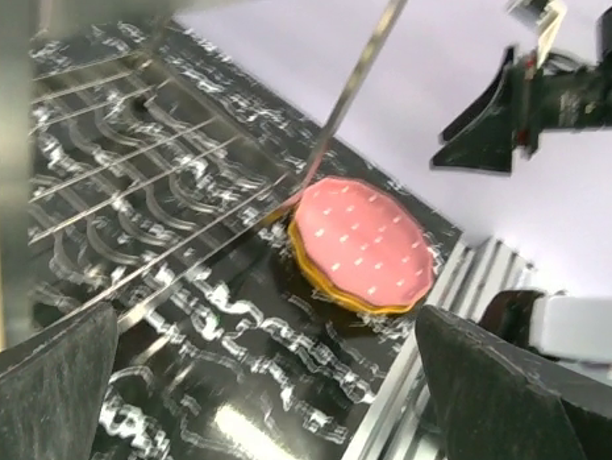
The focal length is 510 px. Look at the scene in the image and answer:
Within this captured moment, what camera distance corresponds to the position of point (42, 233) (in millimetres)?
510

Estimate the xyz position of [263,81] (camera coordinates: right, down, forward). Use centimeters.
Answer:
(-7.2, -25.1, 87.7)

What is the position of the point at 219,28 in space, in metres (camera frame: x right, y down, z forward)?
(-0.151, -0.348, 0.892)

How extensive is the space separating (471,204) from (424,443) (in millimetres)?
430

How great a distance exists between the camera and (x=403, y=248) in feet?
2.268

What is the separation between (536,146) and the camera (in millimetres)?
518

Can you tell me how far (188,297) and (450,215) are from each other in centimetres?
48.4

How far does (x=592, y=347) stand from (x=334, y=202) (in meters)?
0.350

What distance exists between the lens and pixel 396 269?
0.661m

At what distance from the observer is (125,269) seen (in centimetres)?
52.3

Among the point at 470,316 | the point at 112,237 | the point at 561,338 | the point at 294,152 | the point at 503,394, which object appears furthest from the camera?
the point at 294,152

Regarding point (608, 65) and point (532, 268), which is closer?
point (608, 65)

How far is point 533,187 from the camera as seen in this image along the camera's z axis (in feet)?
2.575

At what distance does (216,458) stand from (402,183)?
54.4cm

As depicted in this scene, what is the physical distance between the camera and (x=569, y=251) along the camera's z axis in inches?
31.74

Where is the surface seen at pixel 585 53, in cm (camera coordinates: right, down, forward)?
(35.2, -22.2, 67.4)

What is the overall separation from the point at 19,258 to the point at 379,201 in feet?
1.754

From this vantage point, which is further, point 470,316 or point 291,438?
point 470,316

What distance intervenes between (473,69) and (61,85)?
0.557 meters

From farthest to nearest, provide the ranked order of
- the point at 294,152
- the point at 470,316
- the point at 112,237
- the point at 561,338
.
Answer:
1. the point at 294,152
2. the point at 470,316
3. the point at 112,237
4. the point at 561,338

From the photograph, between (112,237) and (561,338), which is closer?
(561,338)

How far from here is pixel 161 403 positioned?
448mm

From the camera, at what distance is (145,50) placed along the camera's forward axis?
78.6cm
